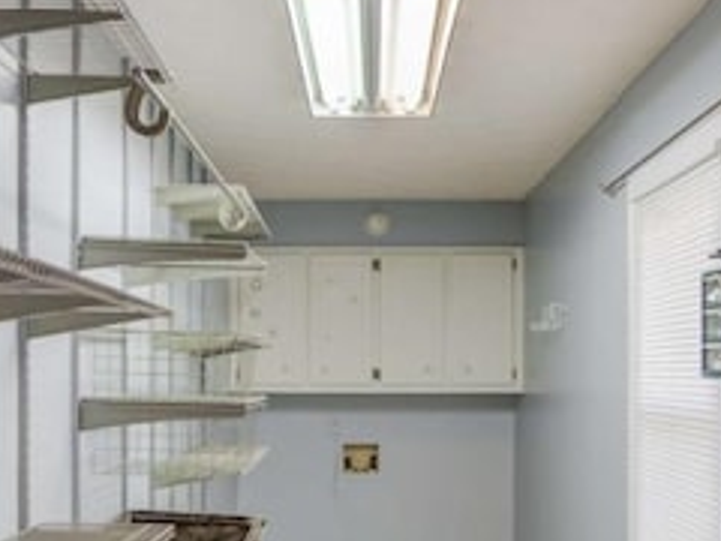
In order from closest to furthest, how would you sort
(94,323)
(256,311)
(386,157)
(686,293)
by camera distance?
(94,323) < (686,293) < (386,157) < (256,311)

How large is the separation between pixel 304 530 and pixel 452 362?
1.34 meters

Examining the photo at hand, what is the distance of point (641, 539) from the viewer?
10.4ft

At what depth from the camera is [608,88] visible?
11.5 ft

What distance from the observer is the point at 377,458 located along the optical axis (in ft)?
18.8

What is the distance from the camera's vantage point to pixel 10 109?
224cm

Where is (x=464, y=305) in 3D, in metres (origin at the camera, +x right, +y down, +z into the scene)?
(0.61, 0.22, 5.67)

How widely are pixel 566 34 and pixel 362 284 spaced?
114 inches

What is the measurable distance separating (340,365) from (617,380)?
2.33 meters

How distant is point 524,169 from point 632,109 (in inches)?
58.5

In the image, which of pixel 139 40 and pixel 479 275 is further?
pixel 479 275

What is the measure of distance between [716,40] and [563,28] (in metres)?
0.45

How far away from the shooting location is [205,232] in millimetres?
4430

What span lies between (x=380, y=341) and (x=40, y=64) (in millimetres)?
3413

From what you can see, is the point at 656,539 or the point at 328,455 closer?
the point at 656,539

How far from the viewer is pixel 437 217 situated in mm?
5780

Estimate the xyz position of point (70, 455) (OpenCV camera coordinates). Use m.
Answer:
(-0.81, 0.52, 2.63)

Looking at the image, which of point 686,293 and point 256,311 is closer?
point 686,293

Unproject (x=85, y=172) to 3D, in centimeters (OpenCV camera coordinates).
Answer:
(-79, -27, 281)

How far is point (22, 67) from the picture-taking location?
7.56 feet

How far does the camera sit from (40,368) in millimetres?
2430

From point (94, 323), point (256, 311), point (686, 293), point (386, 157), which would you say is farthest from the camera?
point (256, 311)

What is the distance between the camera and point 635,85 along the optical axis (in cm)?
341
